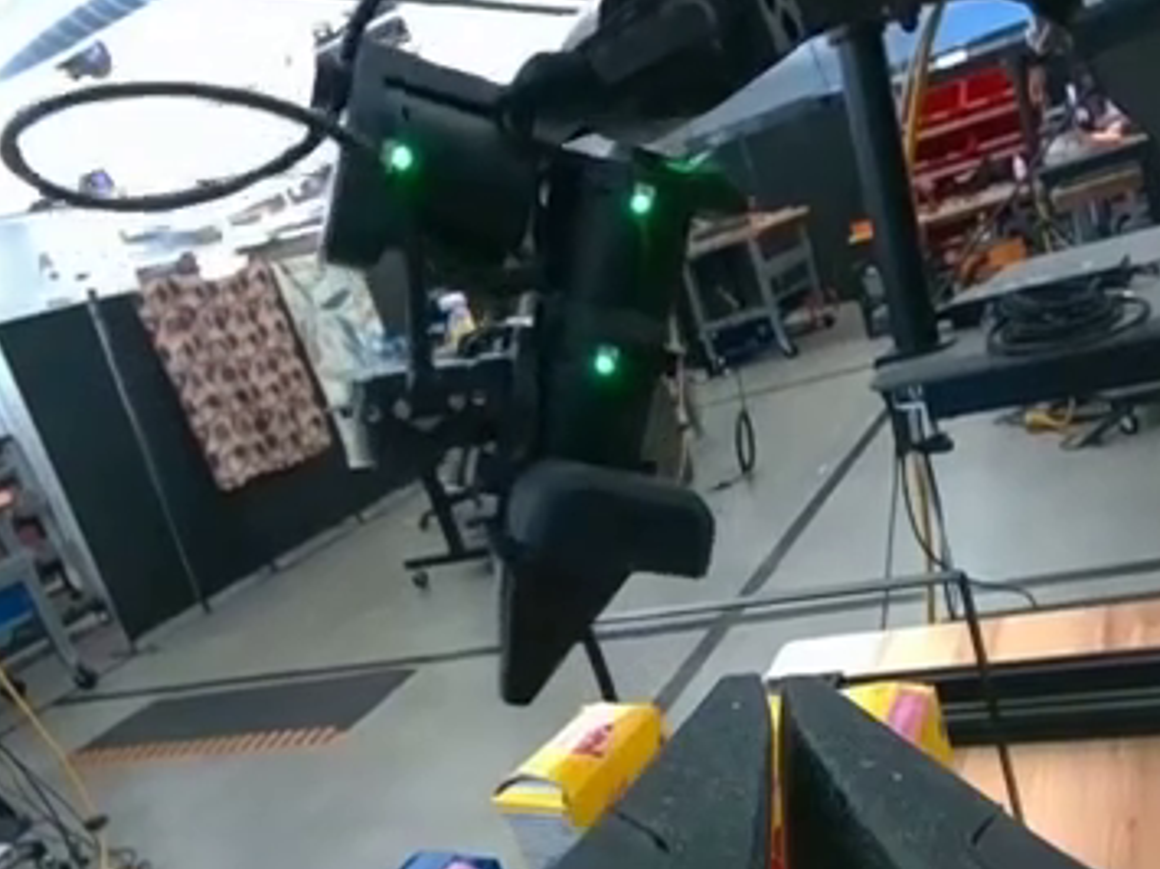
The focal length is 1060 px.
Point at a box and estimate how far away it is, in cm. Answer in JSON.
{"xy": [576, 775], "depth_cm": 41.6}
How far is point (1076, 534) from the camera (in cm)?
311.8
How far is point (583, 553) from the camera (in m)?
0.325
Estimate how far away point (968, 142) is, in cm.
434.8
